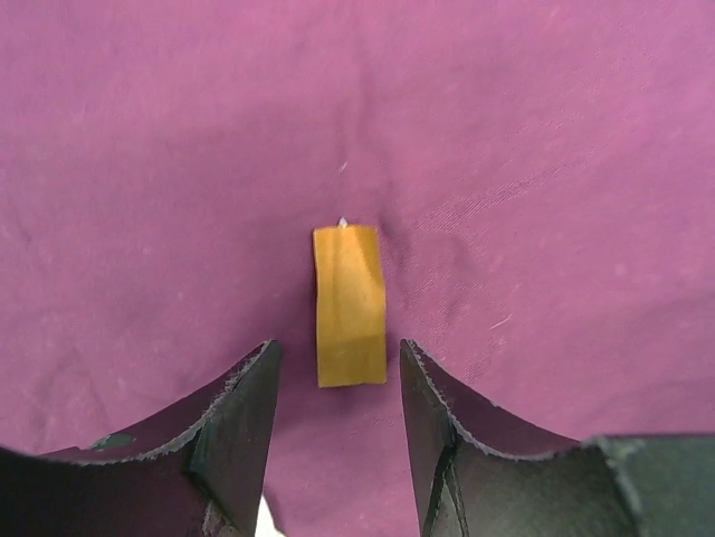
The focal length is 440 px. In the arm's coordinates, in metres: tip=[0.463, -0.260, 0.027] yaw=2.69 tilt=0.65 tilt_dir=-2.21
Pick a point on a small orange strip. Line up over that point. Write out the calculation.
Small orange strip: at (351, 284)
Going straight down, the gripper lands at: (340, 341)
Error right in the image ≈ 0.004 m
Error up in the image ≈ 0.020 m
Image right, in the arm's axes = (cos(yaw), sin(yaw)) = (cos(2.69), sin(2.69)) = (-0.900, 0.436)
Image up, in the arm's axes = (-sin(yaw), cos(yaw)) = (-0.436, -0.900)
Move = error right × image right + error up × image up = 0.004 × (-0.900, 0.436) + 0.020 × (-0.436, -0.900) = (-0.012, -0.016) m
New position = tip + move = (0.463, -0.260) + (-0.012, -0.016) = (0.451, -0.276) m
Distance to move = √((-0.012)² + (-0.016)²) = 0.02000 m
Lined up to begin with (within 0.02 m)? 0.02000 ≥ 0.02, so no
